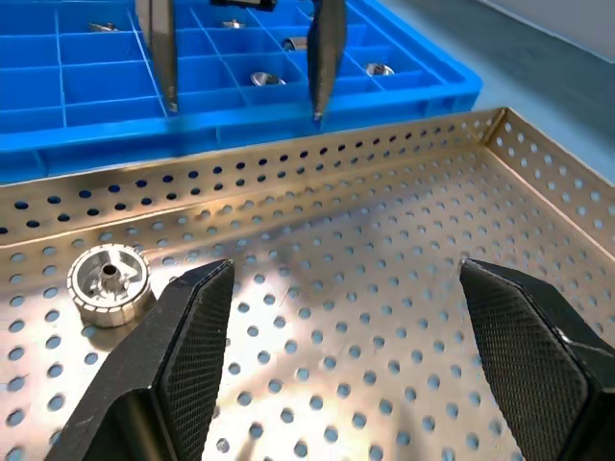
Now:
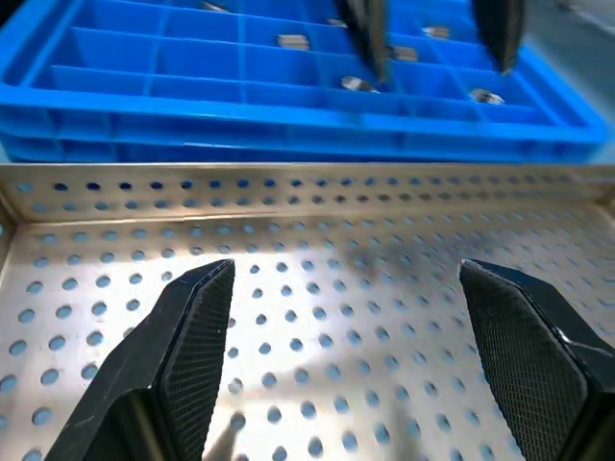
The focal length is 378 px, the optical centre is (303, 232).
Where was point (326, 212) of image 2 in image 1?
[250, 193]
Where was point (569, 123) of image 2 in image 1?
[451, 80]
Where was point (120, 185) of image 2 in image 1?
[49, 200]
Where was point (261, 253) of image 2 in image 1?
[198, 240]
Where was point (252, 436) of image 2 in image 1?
hidden
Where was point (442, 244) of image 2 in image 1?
[359, 202]
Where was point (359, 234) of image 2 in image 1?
[285, 207]
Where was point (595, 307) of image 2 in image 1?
[492, 229]
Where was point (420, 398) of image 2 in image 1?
[358, 329]
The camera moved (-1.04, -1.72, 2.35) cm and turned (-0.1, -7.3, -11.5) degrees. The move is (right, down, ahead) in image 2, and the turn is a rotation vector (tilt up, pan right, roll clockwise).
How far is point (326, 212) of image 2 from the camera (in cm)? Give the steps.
Match in image 1: (250, 193)
Lens distortion: small
Without the rotation = (250, 193) rotated by (0.1, 7.3, 11.5) degrees = (307, 188)
Disparity in y = 188 − 212 = -24 px
Pixels from centre = 188 − 232 = -44 px
Depth = (focal length × move down − pixels from centre × move ahead) / disparity = (378 × (-1.72) − (-44) × 2.35) / (-24) = (-650.16 − (-103.4)) / (-24) = -546.76 / (-24) = 22.8 cm
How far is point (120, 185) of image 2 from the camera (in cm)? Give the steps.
Match in image 1: (49, 200)
Lens distortion: small
Without the rotation = (49, 200) rotated by (0.1, 7.3, 11.5) degrees = (124, 160)
Disparity in y = 160 − 185 = -25 px
Pixels from centre = 160 − 232 = -72 px
Depth = (focal length × move down − pixels from centre × move ahead) / disparity = (378 × (-1.72) − (-72) × 2.35) / (-25) = (-650.16 − (-169.2)) / (-25) = -480.96 / (-25) = 19.2 cm
